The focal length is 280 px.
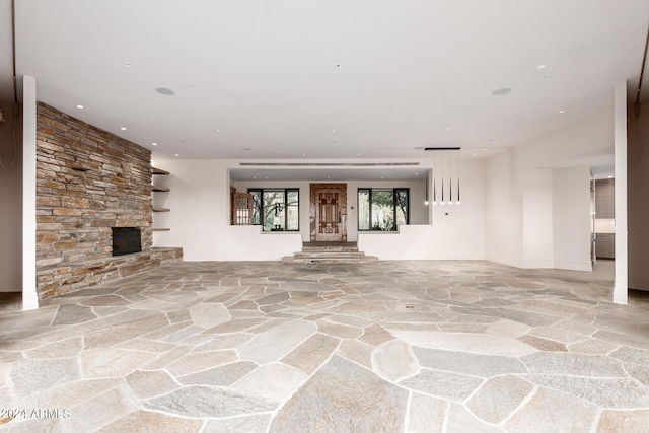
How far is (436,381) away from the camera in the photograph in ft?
7.47

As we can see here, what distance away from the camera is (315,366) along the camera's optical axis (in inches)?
98.7

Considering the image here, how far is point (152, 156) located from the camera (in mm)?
9008

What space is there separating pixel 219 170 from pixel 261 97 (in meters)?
5.36

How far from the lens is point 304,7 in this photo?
2.79m

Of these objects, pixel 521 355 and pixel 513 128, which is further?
pixel 513 128

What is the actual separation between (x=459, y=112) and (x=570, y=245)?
17.2 ft

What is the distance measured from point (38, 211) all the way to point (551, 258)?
11.6 meters

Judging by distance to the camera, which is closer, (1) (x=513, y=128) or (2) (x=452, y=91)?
(2) (x=452, y=91)

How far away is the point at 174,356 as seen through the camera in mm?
2709

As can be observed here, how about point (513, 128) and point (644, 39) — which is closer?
point (644, 39)

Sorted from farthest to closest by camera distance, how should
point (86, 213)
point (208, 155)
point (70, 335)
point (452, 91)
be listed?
point (208, 155) → point (86, 213) → point (452, 91) → point (70, 335)

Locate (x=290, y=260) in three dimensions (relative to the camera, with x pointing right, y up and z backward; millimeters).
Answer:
(-1096, -1406, -9109)

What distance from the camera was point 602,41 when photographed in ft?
10.9

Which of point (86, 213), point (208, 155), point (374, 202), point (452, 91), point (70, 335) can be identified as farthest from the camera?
point (374, 202)

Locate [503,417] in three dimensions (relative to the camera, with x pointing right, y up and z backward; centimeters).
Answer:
(118, -132, -186)

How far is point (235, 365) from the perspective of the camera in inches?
99.4

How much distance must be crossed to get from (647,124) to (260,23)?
7.00m

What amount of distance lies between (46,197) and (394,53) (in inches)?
252

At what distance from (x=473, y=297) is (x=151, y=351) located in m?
4.66

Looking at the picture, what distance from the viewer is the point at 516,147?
26.2ft

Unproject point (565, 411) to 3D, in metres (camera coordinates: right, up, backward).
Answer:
(1.64, -1.33, -1.92)

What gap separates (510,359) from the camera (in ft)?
8.64
